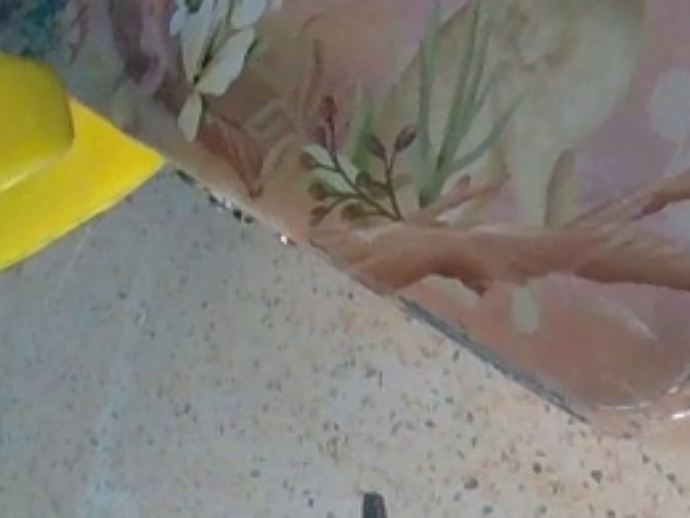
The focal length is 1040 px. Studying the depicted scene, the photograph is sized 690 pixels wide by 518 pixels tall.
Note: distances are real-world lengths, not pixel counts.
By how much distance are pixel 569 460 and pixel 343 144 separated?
100 mm

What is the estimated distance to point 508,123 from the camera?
0.13 metres

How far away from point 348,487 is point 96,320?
17.4cm

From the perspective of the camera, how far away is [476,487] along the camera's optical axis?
0.24 metres

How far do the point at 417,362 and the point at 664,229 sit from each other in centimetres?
15.8

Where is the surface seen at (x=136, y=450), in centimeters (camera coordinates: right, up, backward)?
(-7.4, -6.8, -37.1)

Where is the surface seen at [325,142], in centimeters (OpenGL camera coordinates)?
(-0.3, 1.7, -15.8)

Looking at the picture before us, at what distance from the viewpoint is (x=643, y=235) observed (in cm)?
10.9

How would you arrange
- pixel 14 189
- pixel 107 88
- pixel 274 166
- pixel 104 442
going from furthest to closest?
pixel 104 442, pixel 14 189, pixel 107 88, pixel 274 166

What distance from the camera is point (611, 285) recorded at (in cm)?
11.1

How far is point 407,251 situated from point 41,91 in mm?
79

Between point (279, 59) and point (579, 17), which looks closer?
point (579, 17)

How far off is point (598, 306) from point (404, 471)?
0.15 meters

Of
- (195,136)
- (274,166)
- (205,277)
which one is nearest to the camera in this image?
(274,166)

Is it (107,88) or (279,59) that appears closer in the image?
(279,59)

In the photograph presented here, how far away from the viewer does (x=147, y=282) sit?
0.39 meters

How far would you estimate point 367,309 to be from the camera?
11.06 inches

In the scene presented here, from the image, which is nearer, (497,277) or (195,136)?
(497,277)

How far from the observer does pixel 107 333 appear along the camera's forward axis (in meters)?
0.41

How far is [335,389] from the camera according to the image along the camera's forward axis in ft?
0.94

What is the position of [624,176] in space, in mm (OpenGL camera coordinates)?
(30, 9, -112)

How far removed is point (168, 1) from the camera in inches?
8.17

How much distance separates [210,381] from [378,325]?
8.4 cm
